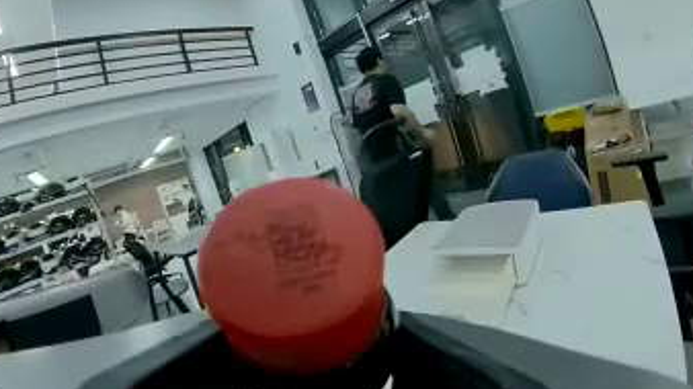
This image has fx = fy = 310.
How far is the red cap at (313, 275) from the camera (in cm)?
7.1
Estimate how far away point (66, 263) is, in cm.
309.6
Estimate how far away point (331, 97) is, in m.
4.711
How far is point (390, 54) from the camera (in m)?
3.987
